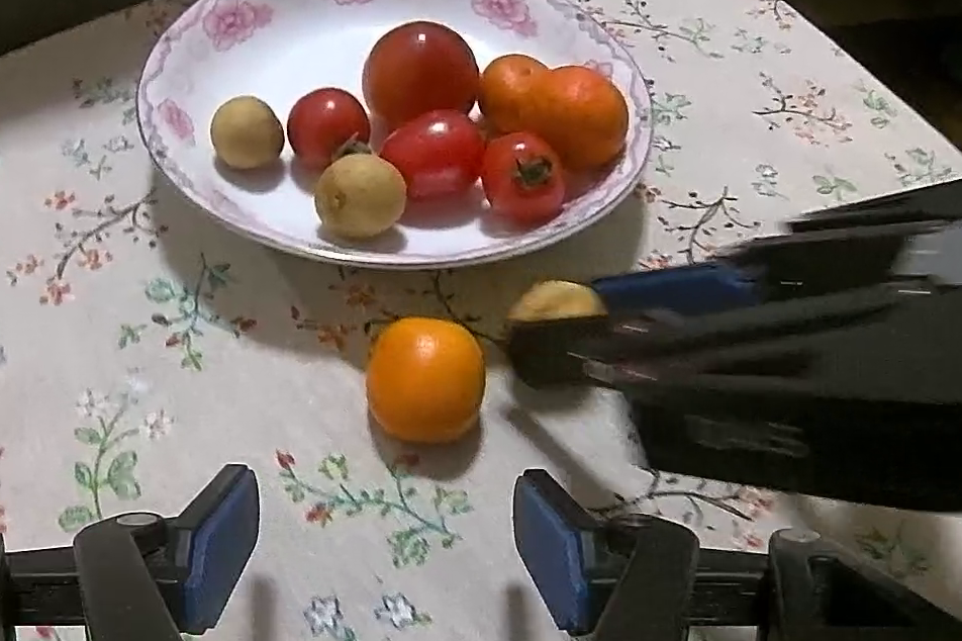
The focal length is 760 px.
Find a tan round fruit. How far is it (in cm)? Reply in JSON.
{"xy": [244, 130], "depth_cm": 24.4}
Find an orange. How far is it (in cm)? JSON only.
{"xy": [423, 377], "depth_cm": 19.6}
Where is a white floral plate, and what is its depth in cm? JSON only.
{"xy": [283, 30], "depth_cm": 30.2}
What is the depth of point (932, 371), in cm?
9.1
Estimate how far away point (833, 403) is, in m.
0.097
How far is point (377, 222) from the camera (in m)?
0.230
